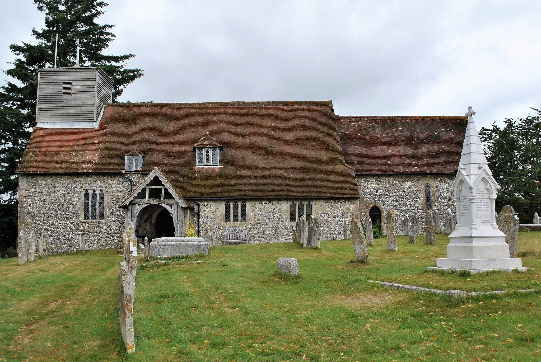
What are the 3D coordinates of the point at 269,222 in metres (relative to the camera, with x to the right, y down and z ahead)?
(-0.07, 2.44, 24.62)

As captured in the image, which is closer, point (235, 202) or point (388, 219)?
point (388, 219)

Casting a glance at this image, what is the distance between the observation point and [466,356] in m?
6.13

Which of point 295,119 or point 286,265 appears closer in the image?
point 286,265

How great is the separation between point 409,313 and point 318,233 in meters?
10.7

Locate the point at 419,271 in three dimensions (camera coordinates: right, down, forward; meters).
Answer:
(4.21, 2.54, 11.82)

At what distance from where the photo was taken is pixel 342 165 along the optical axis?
2600 centimetres

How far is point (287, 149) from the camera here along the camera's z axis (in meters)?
27.0

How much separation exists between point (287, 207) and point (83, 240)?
1214 centimetres

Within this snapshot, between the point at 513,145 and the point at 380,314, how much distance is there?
25813mm

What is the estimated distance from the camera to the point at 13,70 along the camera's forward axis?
34.6 metres

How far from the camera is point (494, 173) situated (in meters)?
29.4

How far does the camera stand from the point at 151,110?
29297 mm

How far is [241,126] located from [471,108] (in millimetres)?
17857

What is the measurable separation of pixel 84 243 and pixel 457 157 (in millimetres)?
24251

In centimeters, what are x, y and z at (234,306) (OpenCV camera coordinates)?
(-82, 290, 967)

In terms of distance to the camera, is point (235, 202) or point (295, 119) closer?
point (235, 202)

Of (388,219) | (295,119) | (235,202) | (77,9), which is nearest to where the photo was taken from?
(388,219)

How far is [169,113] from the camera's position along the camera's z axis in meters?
29.2

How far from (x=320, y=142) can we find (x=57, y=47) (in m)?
26.1

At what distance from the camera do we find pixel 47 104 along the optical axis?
28.2 metres

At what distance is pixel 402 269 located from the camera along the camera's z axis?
12.6 m

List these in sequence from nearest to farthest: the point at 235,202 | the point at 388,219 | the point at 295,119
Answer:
1. the point at 388,219
2. the point at 235,202
3. the point at 295,119
